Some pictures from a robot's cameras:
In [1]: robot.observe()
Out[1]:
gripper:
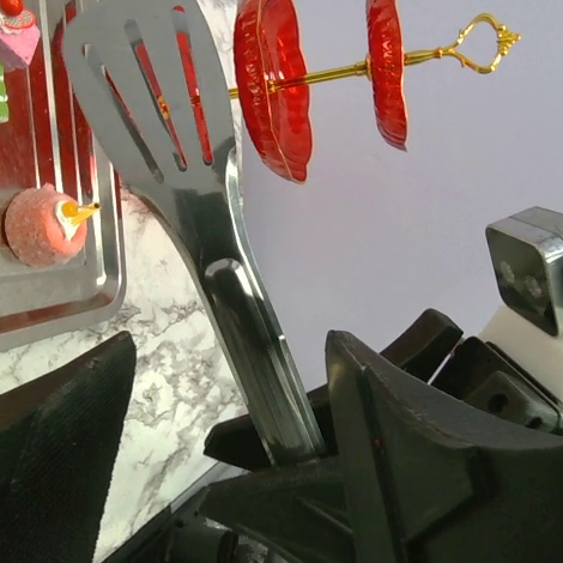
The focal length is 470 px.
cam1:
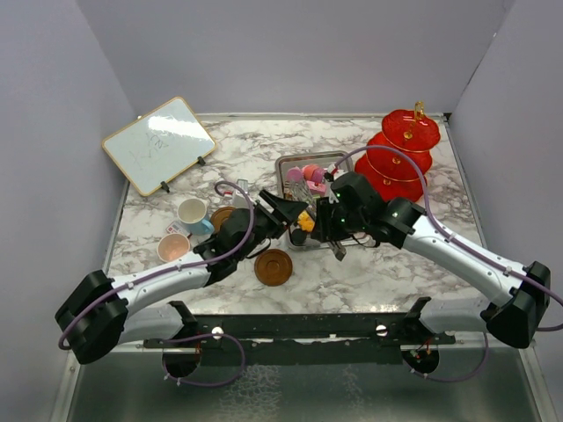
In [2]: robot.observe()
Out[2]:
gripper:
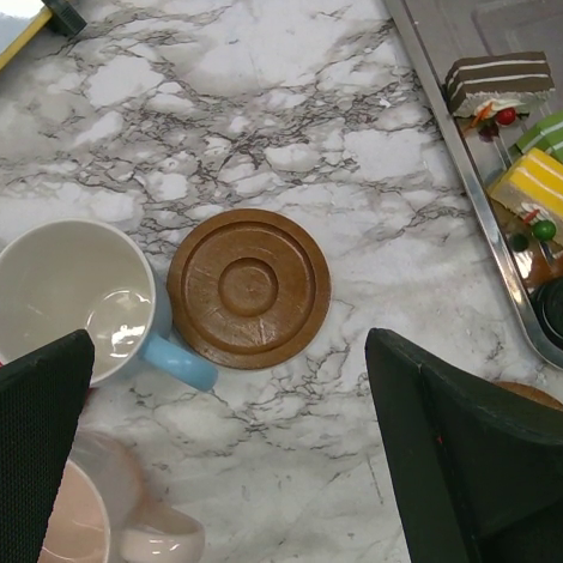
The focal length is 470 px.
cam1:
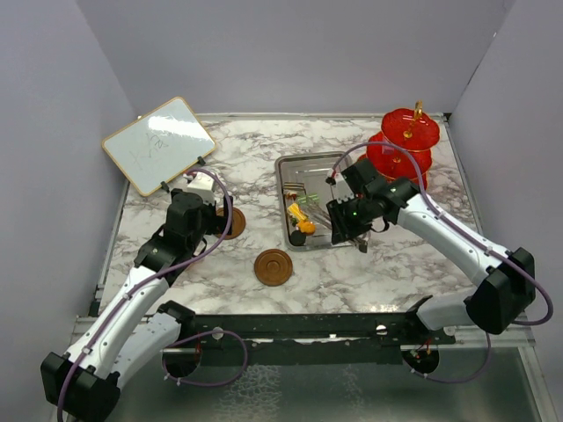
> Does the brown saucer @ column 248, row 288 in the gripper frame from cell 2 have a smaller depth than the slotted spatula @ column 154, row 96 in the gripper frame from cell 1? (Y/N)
N
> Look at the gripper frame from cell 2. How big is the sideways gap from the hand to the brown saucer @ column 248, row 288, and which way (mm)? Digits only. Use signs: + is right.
6
